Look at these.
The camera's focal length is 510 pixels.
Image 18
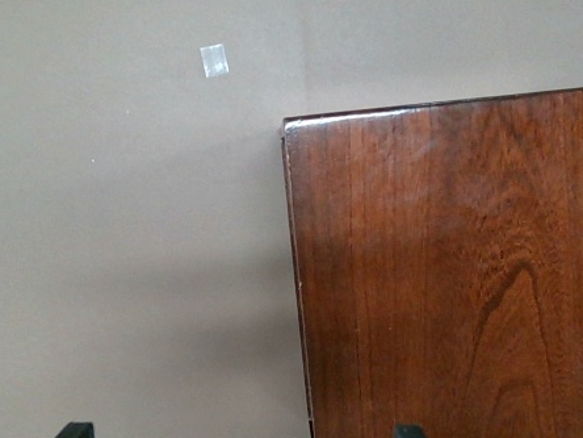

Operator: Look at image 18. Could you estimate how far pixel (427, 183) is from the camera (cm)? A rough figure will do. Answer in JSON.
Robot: {"answer_cm": 35}
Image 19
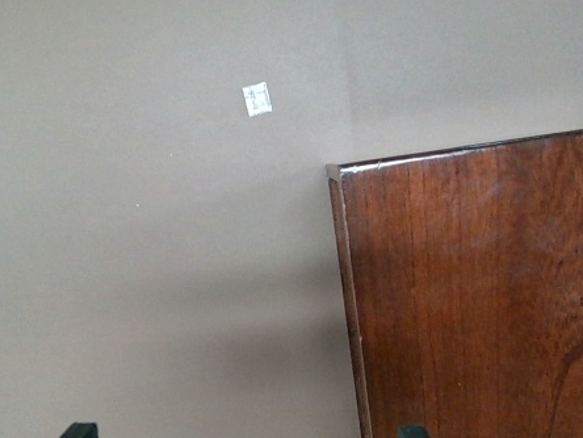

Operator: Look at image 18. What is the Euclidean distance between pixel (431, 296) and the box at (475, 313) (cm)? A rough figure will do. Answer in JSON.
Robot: {"answer_cm": 4}
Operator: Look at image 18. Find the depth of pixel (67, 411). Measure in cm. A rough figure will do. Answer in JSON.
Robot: {"answer_cm": 58}
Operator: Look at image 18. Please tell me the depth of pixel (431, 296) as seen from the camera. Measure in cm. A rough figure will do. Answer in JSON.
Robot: {"answer_cm": 36}
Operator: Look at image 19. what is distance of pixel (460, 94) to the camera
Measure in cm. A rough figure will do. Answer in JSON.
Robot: {"answer_cm": 52}
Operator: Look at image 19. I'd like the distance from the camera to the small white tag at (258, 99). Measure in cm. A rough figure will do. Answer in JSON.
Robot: {"answer_cm": 52}
